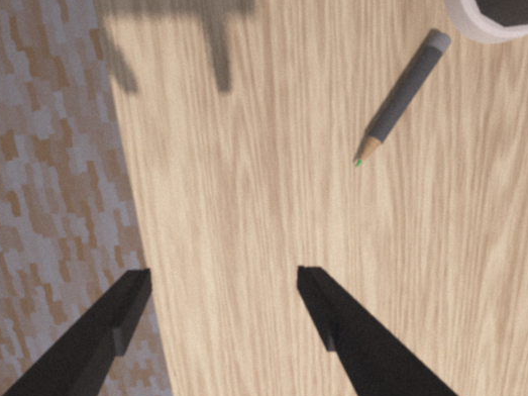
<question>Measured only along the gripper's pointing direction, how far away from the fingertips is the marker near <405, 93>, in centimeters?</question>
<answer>about 16.5 cm</answer>
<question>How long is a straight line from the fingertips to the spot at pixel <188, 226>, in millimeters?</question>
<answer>about 183 mm</answer>
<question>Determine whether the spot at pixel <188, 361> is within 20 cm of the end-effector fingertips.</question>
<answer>no</answer>
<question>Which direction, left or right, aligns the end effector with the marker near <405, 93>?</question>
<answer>right</answer>
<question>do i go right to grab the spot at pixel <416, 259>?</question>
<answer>yes</answer>
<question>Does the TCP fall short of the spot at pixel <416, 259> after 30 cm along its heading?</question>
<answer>no</answer>
